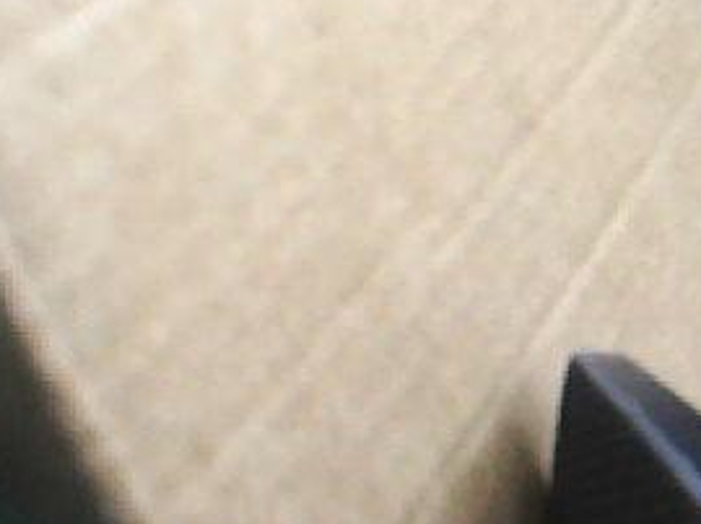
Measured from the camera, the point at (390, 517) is eleven centimetres away.
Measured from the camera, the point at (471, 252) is twelve centimetres away.
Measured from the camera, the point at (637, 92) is fifteen centimetres away.
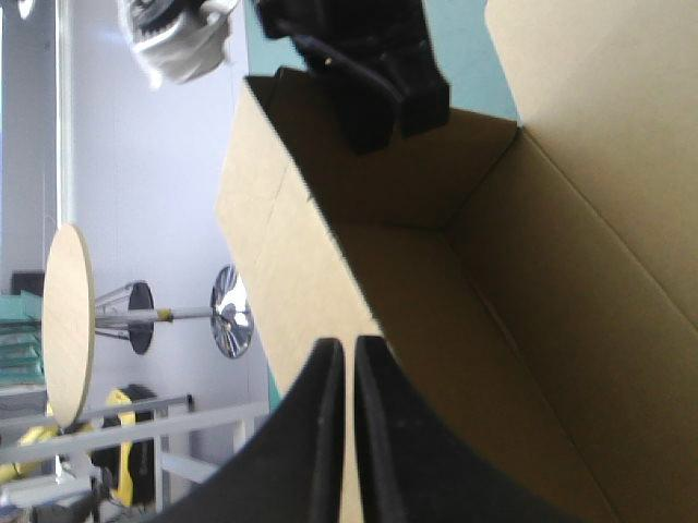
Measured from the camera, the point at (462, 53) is forty-three centimetres away.
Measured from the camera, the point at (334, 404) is nine centimetres away.
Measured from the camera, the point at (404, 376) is ten centimetres away.
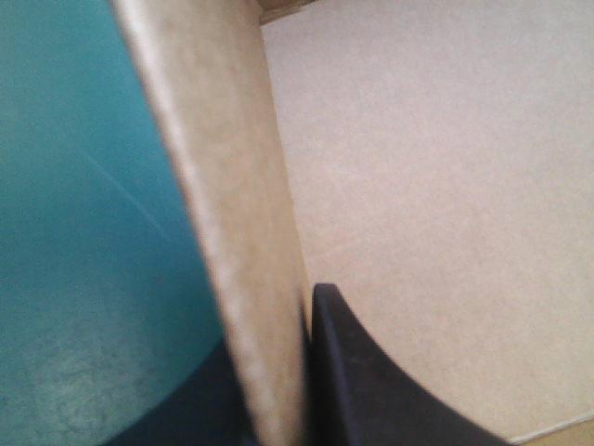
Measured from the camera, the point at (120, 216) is twenty-three centimetres away.
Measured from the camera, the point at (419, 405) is seven centimetres away.
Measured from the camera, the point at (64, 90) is twenty-three centimetres away.
